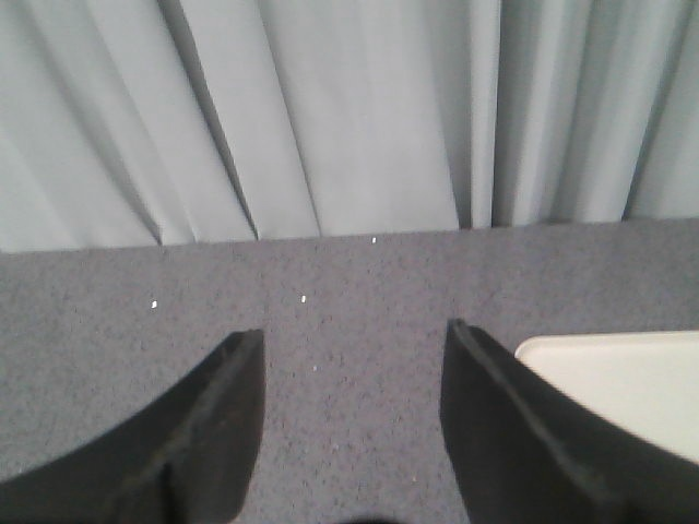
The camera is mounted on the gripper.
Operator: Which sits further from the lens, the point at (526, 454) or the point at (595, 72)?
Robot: The point at (595, 72)
